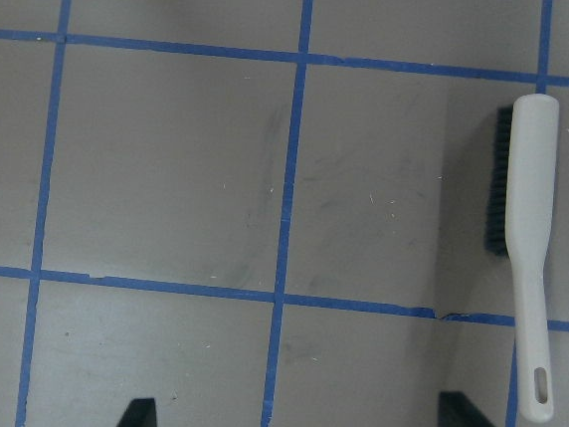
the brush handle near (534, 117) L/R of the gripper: Right.
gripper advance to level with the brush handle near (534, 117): 10.1 in.
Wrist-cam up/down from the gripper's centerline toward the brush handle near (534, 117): Up.
